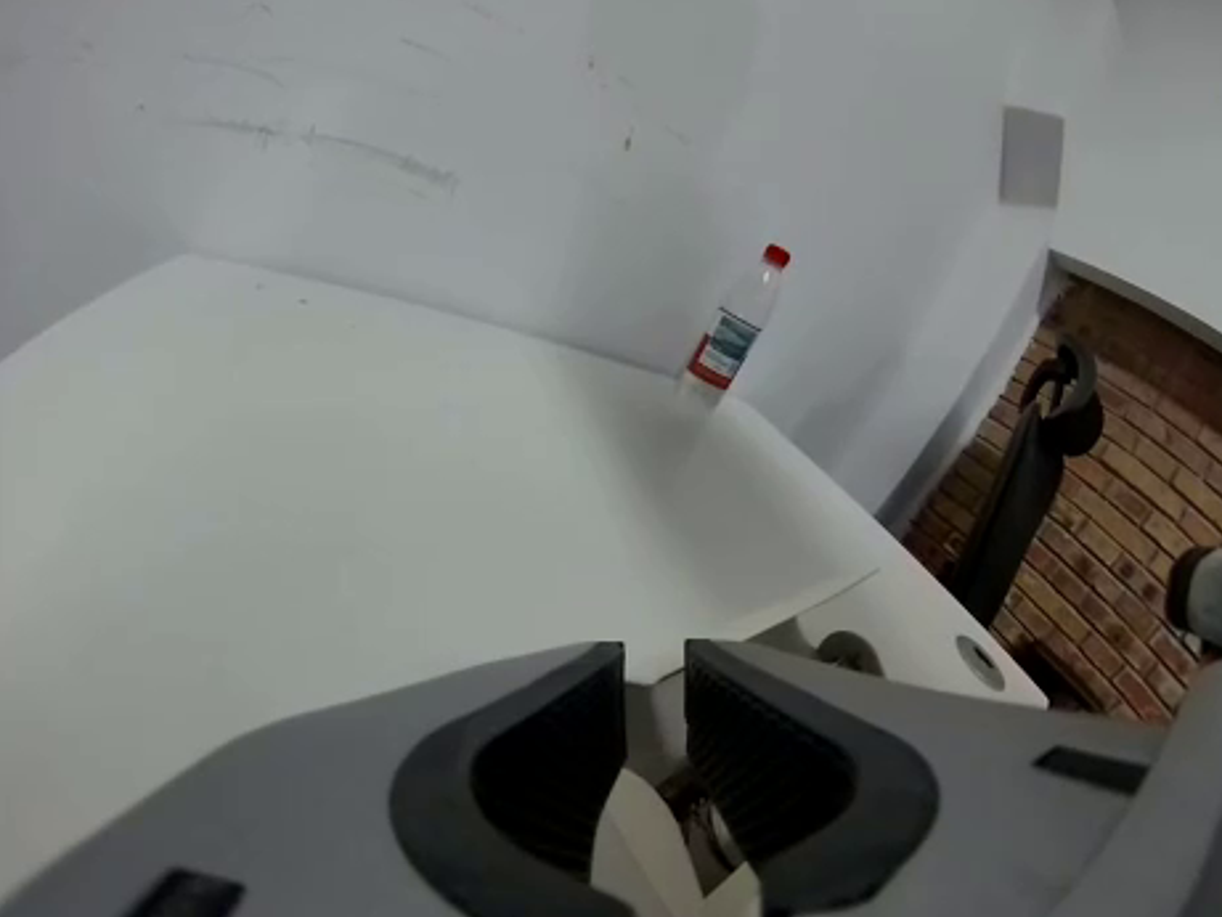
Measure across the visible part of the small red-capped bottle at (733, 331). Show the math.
Physical size ~ 19.8 cm
Opposite edges: (705, 382), (780, 248)
Size in pixels = sqrt((780 - 705)**2 + (382 - 248)**2) = 154 px
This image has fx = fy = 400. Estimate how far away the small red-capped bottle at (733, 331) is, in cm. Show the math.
Distance from the camera = focal length * physical size / size in pixels = 400 * 19.8 / 154 = 51.4 cm
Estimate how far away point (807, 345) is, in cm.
71.0
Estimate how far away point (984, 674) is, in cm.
27.4
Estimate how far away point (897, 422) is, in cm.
91.0
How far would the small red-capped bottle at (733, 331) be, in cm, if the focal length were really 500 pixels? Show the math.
Distance from the camera = focal length * physical size / size in pixels = 500 * 19.8 / 154 = 64.3 cm
